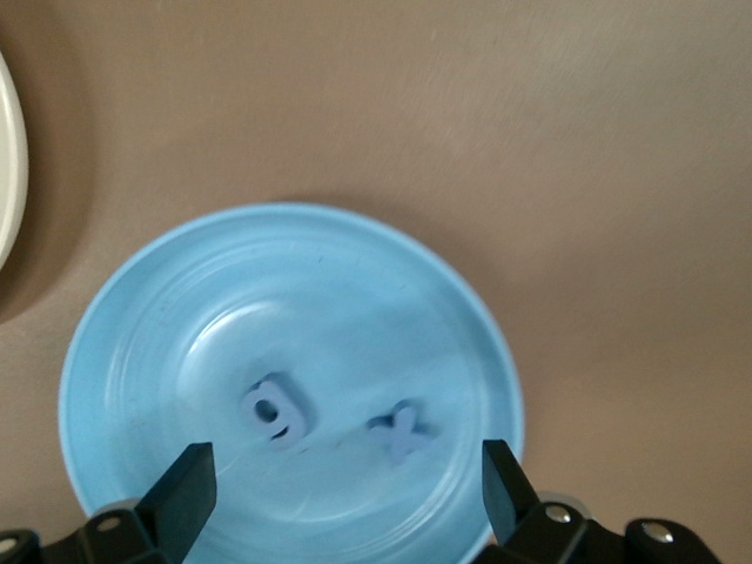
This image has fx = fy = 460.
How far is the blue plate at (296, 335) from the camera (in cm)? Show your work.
Actual span ≈ 19.5 cm
Opposite edges: (62, 383), (517, 383)
Apparent span = 517 - 62 = 455 px
Distance = focal length × actual span / apparent span = 460 × 19.5 / 455 = 19.7 cm
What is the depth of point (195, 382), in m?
0.213
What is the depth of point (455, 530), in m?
0.210
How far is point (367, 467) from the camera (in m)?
0.220
